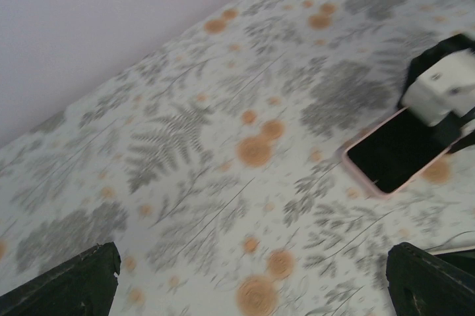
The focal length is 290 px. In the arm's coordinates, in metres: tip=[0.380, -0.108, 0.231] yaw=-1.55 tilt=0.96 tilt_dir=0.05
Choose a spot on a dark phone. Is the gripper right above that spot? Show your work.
Dark phone: at (404, 144)
Going straight down, the gripper lands at: (262, 302)
Gap right in the image ≈ 0.183 m
Gap up in the image ≈ 0.173 m
Image right, in the arm's axes = (cos(yaw), sin(yaw)) = (cos(-1.55), sin(-1.55)) = (0.021, -1.000)
Image up, in the arm's axes = (-sin(yaw), cos(yaw)) = (1.000, 0.021)
Move = gap right * image right + gap up * image up = 0.183 * (0.021, -1.000) + 0.173 * (1.000, 0.021) = (0.177, -0.179) m
Goal = tip + move = (0.380, -0.108) + (0.177, -0.179) = (0.557, -0.287) m
Distance to move = sqrt(0.177^2 + (-0.179)^2) = 0.252 m
Lined up (within 0.02 m)? 0.252 >= 0.02, so no
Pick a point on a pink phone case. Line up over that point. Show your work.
Pink phone case: at (360, 177)
Going straight down, the gripper lands at: (262, 302)
Gap right in the image ≈ 0.123 m
Gap up in the image ≈ 0.134 m
Image right, in the arm's axes = (cos(yaw), sin(yaw)) = (cos(-1.55), sin(-1.55)) = (0.021, -1.000)
Image up, in the arm's axes = (-sin(yaw), cos(yaw)) = (1.000, 0.021)
Move = gap right * image right + gap up * image up = 0.123 * (0.021, -1.000) + 0.134 * (1.000, 0.021) = (0.137, -0.120) m
Goal = tip + move = (0.380, -0.108) + (0.137, -0.120) = (0.517, -0.228) m
Distance to move = sqrt(0.137^2 + (-0.120)^2) = 0.182 m
Lined up to begin with (within 0.02 m)? 0.182 >= 0.02, so no
